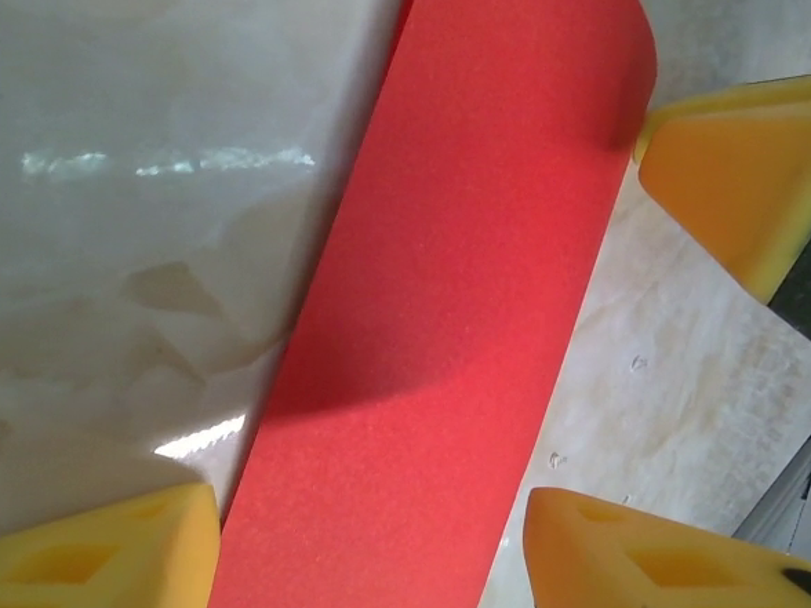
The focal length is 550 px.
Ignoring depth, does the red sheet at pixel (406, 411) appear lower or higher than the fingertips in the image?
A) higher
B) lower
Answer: A
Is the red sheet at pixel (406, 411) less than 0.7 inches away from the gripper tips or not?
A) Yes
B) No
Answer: B
